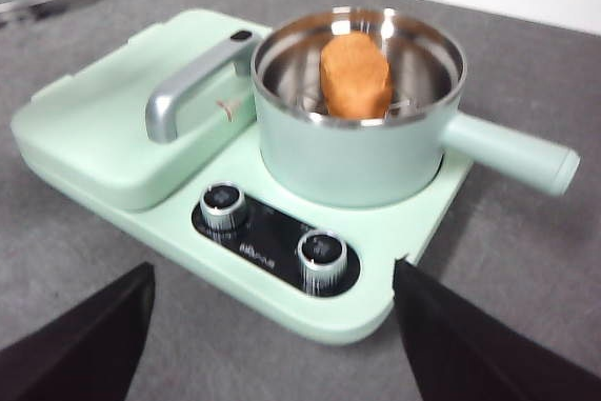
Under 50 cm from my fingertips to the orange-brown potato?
yes
